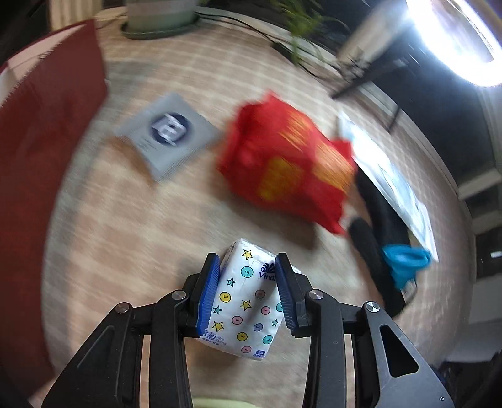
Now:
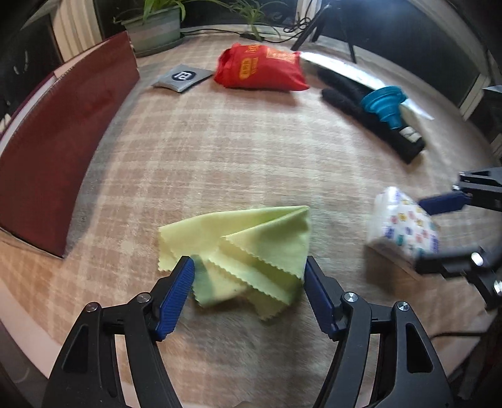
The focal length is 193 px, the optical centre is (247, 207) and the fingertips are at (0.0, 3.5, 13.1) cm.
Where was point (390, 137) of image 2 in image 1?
[389, 295]
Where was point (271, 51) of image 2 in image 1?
[320, 152]
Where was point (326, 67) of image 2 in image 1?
[371, 179]
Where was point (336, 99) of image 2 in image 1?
[362, 239]
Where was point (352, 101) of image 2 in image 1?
[376, 242]
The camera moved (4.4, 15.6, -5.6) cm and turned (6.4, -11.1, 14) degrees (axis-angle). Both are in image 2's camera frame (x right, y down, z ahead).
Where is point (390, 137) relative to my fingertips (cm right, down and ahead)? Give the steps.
Match in image 1: (389, 295)
Lens distortion: too large to triangulate
Depth by eye ≈ 17.1 cm
Right of the camera ≈ 17.0 cm
Down from the camera ≈ -8.4 cm
Offset = (right, down, depth) − fingertips = (17.0, -8.4, 17.1) − (0.0, 3.5, 13.1) = (17.0, -11.9, 4.0) cm
If I closed now, would that point be between the fingertips? no
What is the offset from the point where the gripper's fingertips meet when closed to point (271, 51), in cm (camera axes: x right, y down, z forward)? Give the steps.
Match in image 1: (320, 152)
Lens distortion: too large to triangulate
Depth by eye ≈ 18.3 cm
Right of the camera ≈ 3.1 cm
Down from the camera ≈ -19.8 cm
Offset = (right, down, depth) − fingertips = (3.1, -19.8, 18.3) − (0.0, 3.5, 13.1) = (3.1, -23.3, 5.2) cm
If I closed now, would that point be between the fingertips? no
